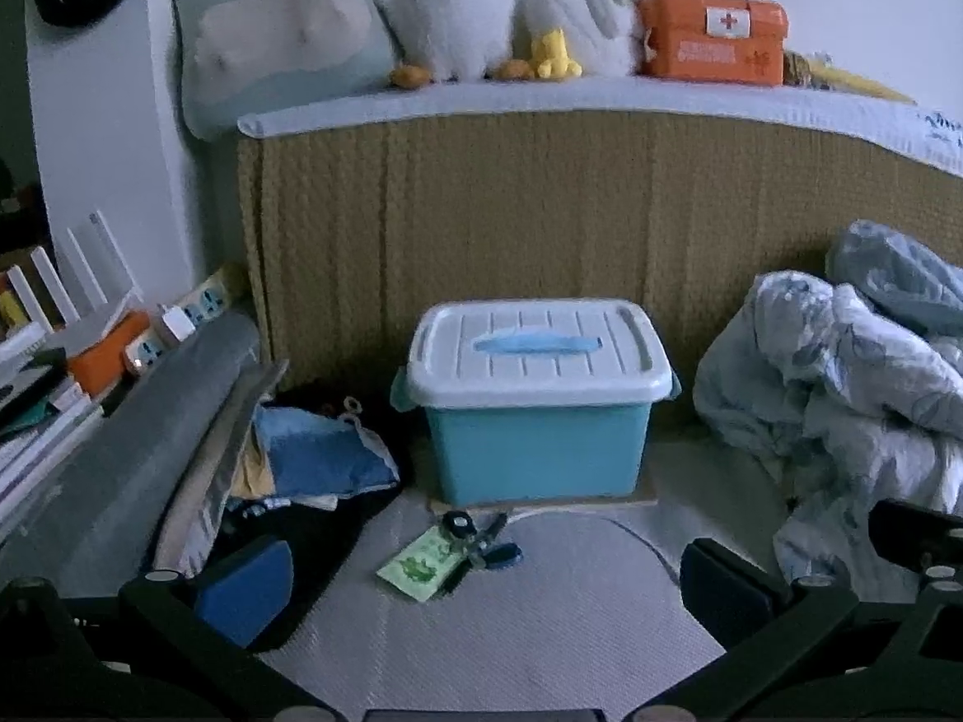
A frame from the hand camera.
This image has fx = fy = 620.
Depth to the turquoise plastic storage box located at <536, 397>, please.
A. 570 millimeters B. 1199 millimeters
A
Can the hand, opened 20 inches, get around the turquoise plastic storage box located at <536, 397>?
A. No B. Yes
B
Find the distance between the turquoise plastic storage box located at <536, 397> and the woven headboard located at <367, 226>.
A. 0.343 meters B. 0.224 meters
A
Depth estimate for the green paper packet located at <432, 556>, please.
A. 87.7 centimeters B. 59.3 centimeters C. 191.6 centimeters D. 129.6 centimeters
B
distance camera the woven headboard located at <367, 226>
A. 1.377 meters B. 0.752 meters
B
